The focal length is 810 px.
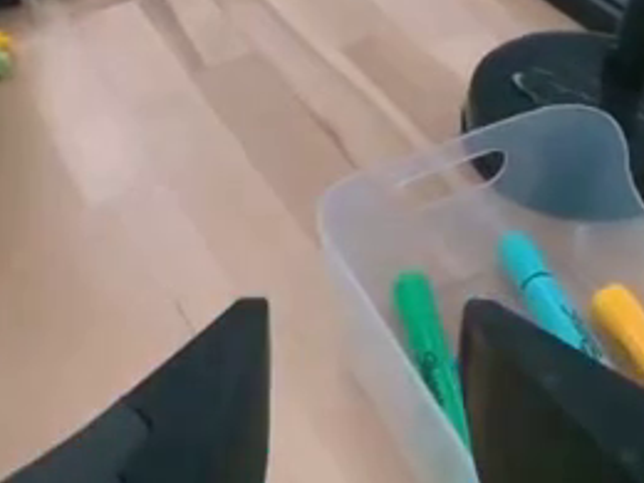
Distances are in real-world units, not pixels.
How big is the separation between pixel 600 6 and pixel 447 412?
32.4 centimetres

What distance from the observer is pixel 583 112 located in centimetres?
38.7

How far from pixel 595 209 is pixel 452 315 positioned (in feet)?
0.303

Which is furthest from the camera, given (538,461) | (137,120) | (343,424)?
(137,120)

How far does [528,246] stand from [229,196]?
0.162 m

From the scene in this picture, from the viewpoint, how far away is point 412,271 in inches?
15.53

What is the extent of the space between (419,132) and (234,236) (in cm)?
13.0

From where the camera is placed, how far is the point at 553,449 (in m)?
0.079

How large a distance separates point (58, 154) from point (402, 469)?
278 mm

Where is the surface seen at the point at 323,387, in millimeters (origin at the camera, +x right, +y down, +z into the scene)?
(0, 65, 364)

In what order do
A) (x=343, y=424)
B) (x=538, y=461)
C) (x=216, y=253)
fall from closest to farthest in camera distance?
(x=538, y=461)
(x=343, y=424)
(x=216, y=253)

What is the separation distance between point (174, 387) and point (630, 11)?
386 mm

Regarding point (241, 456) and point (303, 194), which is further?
point (303, 194)

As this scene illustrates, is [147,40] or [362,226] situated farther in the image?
[147,40]

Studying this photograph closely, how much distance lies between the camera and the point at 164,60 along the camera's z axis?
535 millimetres

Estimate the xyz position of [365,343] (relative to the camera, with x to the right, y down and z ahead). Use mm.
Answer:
(19, 45, 363)

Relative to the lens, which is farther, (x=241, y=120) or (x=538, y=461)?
(x=241, y=120)

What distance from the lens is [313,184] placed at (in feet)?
1.476

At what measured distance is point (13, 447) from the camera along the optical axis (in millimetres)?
345

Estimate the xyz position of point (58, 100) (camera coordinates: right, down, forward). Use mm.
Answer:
(-173, -92, 510)

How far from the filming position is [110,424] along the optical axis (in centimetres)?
7.0

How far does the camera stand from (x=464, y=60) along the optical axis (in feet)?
1.703

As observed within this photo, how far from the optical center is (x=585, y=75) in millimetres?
446
